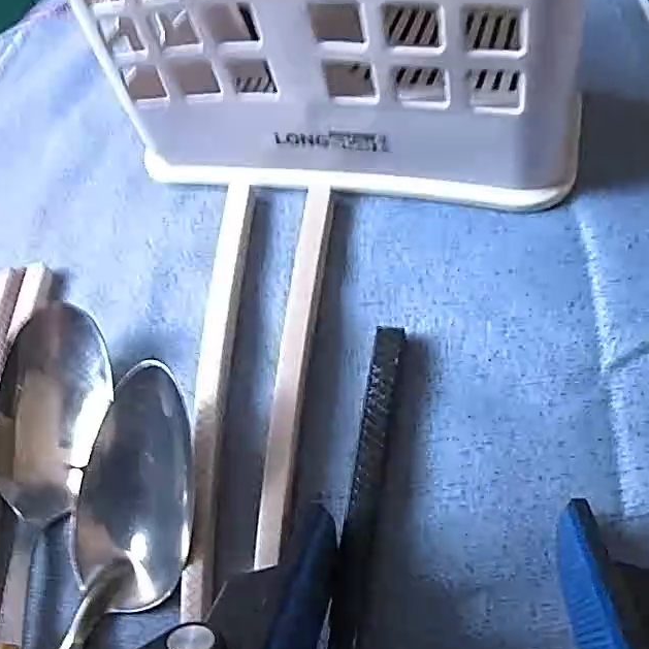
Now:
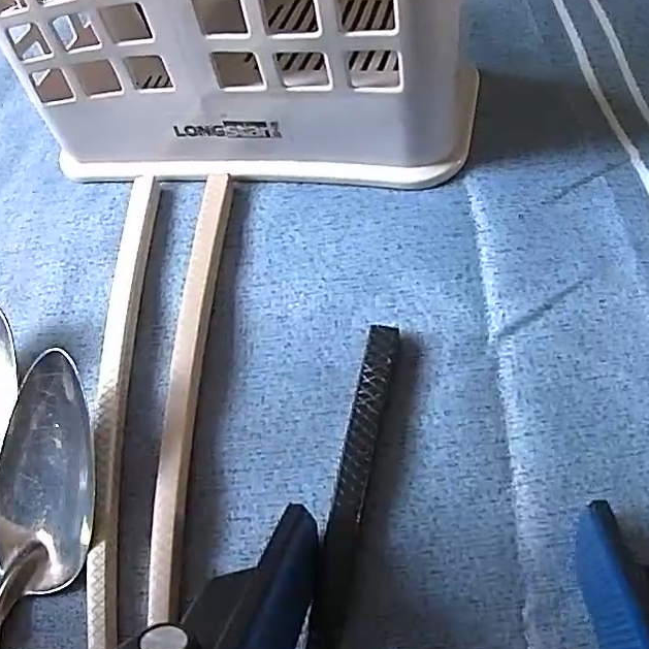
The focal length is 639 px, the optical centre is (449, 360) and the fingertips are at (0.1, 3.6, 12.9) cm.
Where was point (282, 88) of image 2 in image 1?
[395, 102]
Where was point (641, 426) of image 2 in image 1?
out of view
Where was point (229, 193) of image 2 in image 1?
[331, 206]
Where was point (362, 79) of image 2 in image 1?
[481, 99]
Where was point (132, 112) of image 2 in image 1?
[230, 116]
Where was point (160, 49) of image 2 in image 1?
[266, 52]
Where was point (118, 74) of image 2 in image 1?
[217, 76]
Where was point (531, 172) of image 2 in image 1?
[638, 200]
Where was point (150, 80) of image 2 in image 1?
[251, 84]
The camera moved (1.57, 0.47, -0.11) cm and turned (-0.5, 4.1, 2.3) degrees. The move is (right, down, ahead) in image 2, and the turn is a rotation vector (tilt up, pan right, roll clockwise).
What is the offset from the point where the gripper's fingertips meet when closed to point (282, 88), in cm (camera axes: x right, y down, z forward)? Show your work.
Same point in image 1: (395, 102)
Lens distortion: too large to triangulate
Depth ≈ 14.7 cm
Right of the camera ≈ -4.2 cm
Down from the camera ≈ -6.9 cm
From the fingertips = (right, down, depth) - fingertips = (-4.2, -6.9, 14.7) - (0.1, 3.6, 12.9) = (-4.3, -10.5, 1.8) cm
Would closing now pinch that exact spot? no
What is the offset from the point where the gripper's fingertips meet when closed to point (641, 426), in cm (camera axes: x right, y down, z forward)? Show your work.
Same point in image 1: out of view, so can't triangulate
Depth ≈ 14.0 cm
Right of the camera ≈ 4.4 cm
Down from the camera ≈ 1.5 cm
From the fingertips = (right, down, depth) - fingertips = (4.4, 1.5, 14.0) - (0.1, 3.6, 12.9) = (4.3, -2.1, 1.1) cm
Would closing now pinch that exact spot? no
